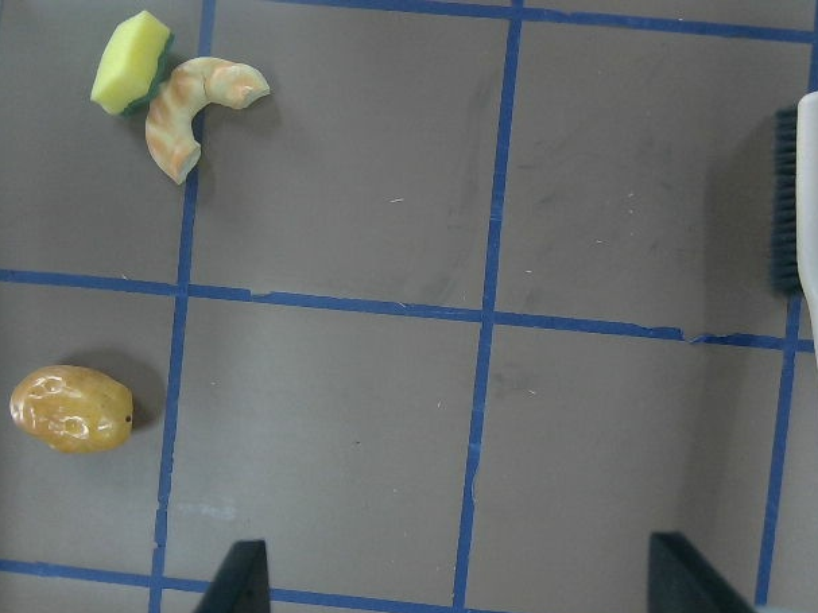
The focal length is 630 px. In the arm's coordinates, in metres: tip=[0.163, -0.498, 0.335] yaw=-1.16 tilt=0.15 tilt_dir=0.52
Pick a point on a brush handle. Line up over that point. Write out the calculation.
Brush handle: at (815, 115)
Spot straight below the gripper: (434, 415)
Gap right in the image ≈ 0.268 m
Gap up in the image ≈ 0.209 m
Image right, in the arm's axes = (cos(yaw), sin(yaw)) = (cos(-1.16), sin(-1.16)) = (0.399, -0.917)
Image up, in the arm's axes = (-sin(yaw), cos(yaw)) = (0.917, 0.399)
Move = gap right × image right + gap up × image up = 0.268 × (0.399, -0.917) + 0.209 × (0.917, 0.399) = (0.299, -0.162) m
Target = tip + move = (0.163, -0.498) + (0.299, -0.162) = (0.462, -0.660) m
Distance to move = √(0.299² + (-0.162)²) = 0.340 m
Already lined up (within 0.02 m)? 0.340 ≥ 0.02, so no
